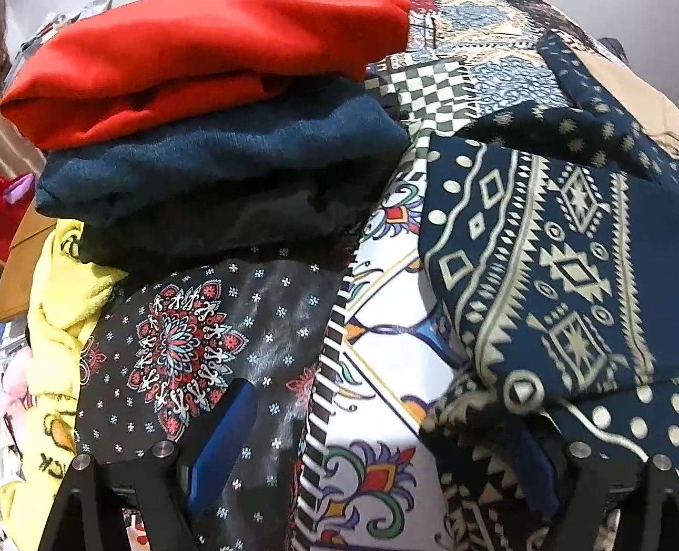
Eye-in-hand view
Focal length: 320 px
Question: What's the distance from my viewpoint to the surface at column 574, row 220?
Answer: It's about 0.138 metres away.

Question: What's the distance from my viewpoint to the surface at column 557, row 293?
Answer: It's about 0.114 metres away.

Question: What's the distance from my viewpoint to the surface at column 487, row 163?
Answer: It's about 0.153 metres away.

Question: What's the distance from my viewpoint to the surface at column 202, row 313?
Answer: It's about 0.183 metres away.

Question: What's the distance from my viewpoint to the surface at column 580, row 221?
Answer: It's about 0.137 metres away.

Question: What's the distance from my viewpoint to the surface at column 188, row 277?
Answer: It's about 0.204 metres away.

